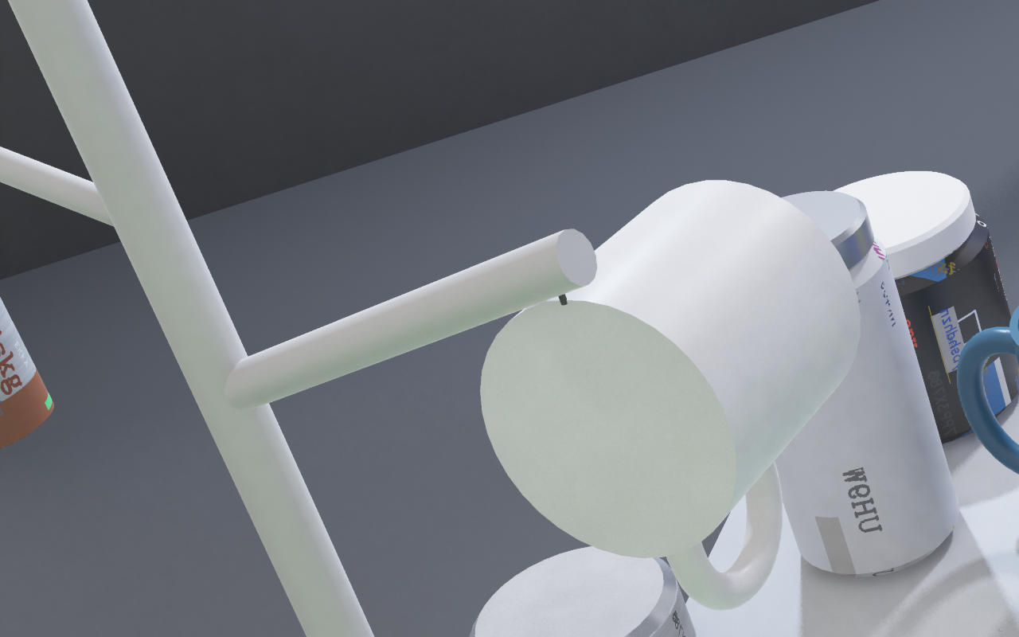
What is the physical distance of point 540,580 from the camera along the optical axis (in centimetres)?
74.6

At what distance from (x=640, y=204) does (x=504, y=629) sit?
0.492m

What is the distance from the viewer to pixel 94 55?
0.477 m

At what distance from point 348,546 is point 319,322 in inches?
11.63

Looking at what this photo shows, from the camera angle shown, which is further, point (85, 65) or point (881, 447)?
point (881, 447)

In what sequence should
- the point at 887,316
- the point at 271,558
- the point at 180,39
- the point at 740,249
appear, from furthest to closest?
the point at 180,39
the point at 887,316
the point at 271,558
the point at 740,249

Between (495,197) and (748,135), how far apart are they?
7.03 inches

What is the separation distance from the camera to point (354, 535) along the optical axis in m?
0.912

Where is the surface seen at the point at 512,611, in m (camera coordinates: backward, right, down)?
(-0.733, 0.001, 0.115)

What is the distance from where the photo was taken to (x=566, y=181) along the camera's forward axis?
49.20 inches

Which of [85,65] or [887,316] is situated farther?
[887,316]

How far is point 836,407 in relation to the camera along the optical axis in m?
0.695

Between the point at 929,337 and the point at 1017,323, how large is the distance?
106 millimetres

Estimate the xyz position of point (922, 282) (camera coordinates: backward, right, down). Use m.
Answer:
(-0.767, 0.169, -0.015)

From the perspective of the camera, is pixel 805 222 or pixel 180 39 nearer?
pixel 805 222

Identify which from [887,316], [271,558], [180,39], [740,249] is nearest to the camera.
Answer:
[740,249]

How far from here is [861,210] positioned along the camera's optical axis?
0.691 m

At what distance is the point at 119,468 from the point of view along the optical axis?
1.080 metres

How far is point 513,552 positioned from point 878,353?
225mm

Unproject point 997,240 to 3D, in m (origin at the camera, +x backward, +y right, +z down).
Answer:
(-0.958, 0.250, -0.040)

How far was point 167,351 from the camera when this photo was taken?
122.2cm

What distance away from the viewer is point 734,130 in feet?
4.030

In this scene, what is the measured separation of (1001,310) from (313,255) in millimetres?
605
